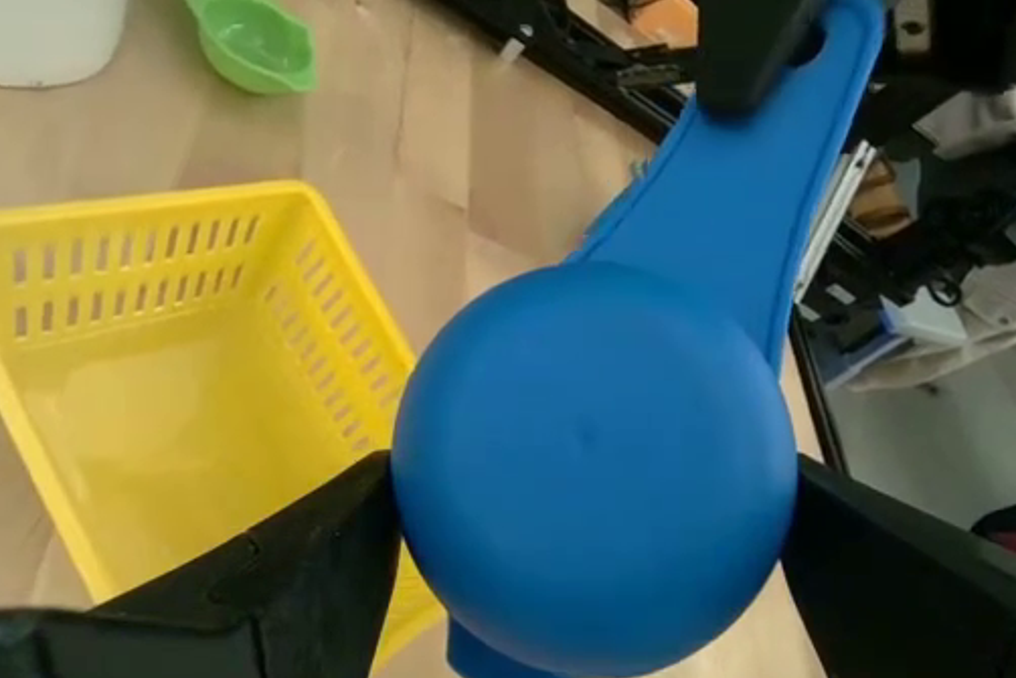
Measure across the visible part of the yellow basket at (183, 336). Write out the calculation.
Actual size ≈ 11.3 cm
Edges: (5, 419), (349, 248)
Size in pixels = √((349 - 5)² + (419 - 248)²) = 384 px
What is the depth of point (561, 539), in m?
0.083
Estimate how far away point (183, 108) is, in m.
0.287
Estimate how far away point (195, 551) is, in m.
0.210
